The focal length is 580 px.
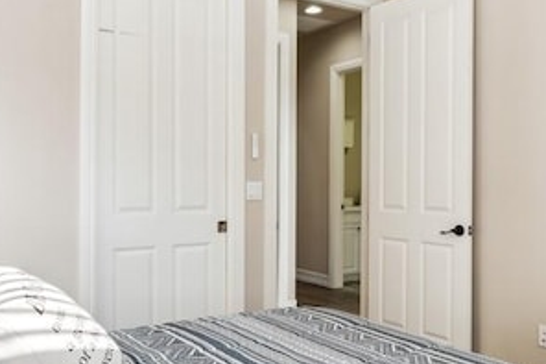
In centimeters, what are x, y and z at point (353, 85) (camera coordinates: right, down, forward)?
(101, -122, 747)

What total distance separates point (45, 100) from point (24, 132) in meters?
0.18

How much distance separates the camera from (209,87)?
129 inches

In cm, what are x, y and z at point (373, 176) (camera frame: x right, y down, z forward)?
(65, -4, 382)

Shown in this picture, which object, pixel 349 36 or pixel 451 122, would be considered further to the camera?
pixel 349 36

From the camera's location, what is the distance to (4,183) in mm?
2629

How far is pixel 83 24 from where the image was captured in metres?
2.84

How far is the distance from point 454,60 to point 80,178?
7.04 ft

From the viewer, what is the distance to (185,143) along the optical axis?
319 centimetres

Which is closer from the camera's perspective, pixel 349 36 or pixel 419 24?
pixel 419 24

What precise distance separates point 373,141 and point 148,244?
1.63 metres

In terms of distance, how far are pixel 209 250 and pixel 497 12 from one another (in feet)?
6.81

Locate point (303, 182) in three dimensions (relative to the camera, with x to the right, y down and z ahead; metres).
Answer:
(0.34, 0.00, 6.80)

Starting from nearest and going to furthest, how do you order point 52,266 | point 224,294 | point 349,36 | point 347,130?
point 52,266, point 224,294, point 349,36, point 347,130

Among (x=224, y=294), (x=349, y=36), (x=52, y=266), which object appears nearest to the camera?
(x=52, y=266)

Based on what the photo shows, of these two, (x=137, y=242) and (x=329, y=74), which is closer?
(x=137, y=242)

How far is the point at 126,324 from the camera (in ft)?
9.87

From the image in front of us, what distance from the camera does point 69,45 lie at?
280 cm

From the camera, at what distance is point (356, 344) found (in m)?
1.85

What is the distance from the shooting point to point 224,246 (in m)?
3.32

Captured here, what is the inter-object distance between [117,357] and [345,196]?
624cm

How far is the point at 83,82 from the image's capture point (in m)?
2.83

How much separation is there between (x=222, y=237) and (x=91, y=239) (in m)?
0.76
